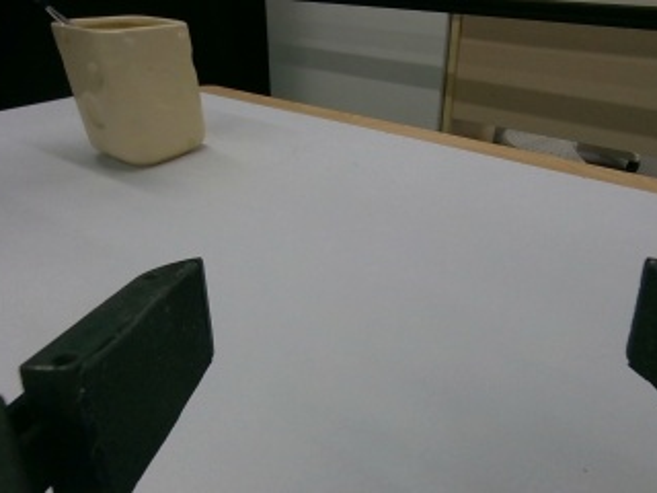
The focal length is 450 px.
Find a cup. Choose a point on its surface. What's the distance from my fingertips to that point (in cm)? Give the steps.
Where the fingertips would meet: at (414, 272), depth ≈ 11.2 cm
Cup: at (124, 52), depth ≈ 33.6 cm
Forward = object depth - fingertip depth = 33.6 - 11.2 = 22.4 cm
Right of the fingertips ≈ -20.2 cm
Down from the fingertips ≈ -15.4 cm
Total distance = sqrt(forward^2 + right^2 + down^2) = sqrt(22.4^2 + (-20.2)^2 + (-15.4)^2) = 33.9 cm
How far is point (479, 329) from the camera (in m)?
0.225
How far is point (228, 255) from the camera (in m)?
0.275
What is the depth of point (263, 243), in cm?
28.8
